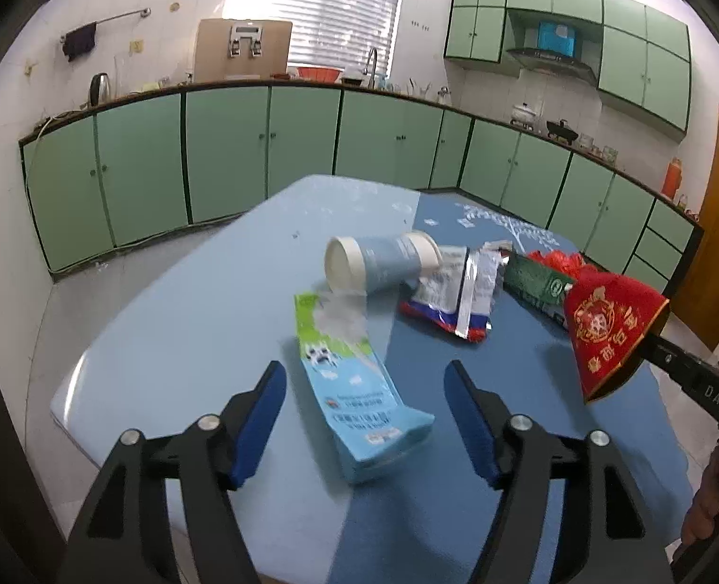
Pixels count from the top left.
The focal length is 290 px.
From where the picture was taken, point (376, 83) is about 1979 mm away.
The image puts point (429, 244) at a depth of 232 mm.
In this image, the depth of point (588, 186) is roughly 1539 mm.
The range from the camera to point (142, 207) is 1090 mm.
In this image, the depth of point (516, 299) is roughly 278 mm.
